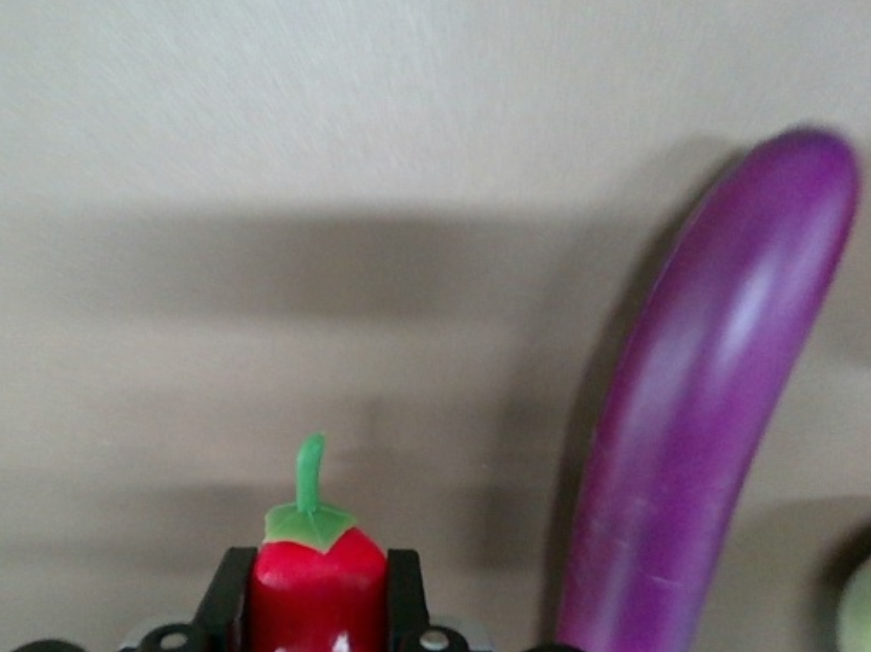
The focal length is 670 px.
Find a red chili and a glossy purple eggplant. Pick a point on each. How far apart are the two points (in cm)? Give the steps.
Red chili: at (319, 573), depth ≈ 13.9 cm
Glossy purple eggplant: at (735, 300), depth ≈ 15.8 cm
Gap across the image ≈ 11.3 cm
Depth gap = 15.8 - 13.9 = 1.9 cm
Distance = √(gap across the image² + depth gap²) = √(11.3² + 1.9²) = 11.5 cm
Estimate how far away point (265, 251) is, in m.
0.18
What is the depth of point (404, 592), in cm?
13.8
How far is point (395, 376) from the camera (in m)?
0.20
